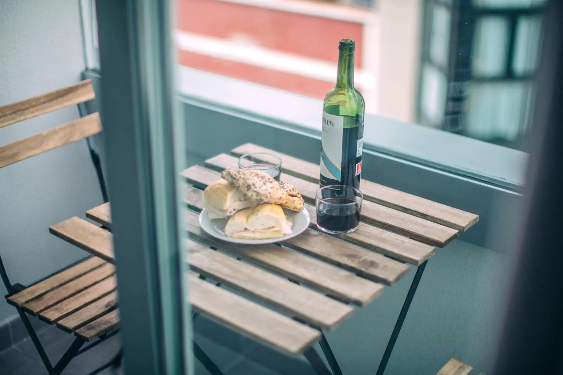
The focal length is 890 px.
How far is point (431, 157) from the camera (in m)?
1.730
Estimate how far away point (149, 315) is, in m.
1.150
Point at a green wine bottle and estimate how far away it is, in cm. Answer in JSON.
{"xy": [342, 125], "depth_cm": 147.0}
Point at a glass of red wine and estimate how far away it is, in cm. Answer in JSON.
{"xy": [338, 208], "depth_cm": 144.7}
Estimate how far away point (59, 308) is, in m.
1.688
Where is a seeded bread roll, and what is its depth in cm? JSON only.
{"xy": [256, 185], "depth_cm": 143.8}
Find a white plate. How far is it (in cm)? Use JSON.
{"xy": [220, 223], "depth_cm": 147.2}
